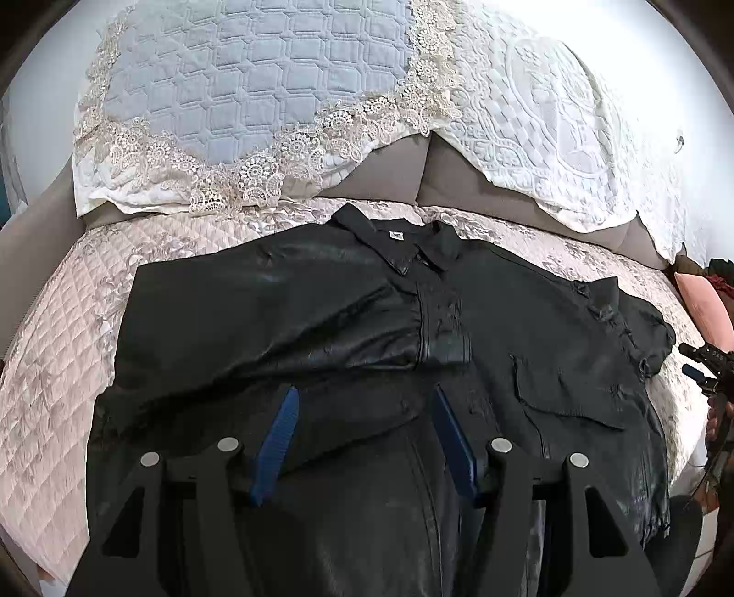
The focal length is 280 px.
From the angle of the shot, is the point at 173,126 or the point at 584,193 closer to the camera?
the point at 173,126

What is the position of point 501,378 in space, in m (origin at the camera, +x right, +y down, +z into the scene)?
(0.134, 0.063, 0.247)

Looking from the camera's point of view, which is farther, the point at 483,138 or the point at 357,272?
the point at 483,138

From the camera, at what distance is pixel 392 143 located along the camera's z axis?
1.333ft

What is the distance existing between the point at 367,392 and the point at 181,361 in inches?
5.96

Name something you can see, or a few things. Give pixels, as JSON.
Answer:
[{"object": "quilted bed", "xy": [60, 348]}]

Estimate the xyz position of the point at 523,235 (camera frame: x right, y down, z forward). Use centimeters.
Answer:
(32.2, -15.8, 48.9)

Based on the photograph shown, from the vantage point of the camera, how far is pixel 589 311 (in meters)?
0.320

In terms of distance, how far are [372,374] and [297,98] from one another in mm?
400

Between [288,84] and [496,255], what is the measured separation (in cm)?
41.8

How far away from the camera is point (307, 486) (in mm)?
148

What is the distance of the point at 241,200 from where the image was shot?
0.383 meters

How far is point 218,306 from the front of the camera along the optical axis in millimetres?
241

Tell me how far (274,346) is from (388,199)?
0.391m

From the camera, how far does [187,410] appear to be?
0.169 meters

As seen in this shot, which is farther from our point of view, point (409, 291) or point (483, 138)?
point (483, 138)

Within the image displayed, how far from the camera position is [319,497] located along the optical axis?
0.144 m

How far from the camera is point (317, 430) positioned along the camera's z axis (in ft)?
0.590
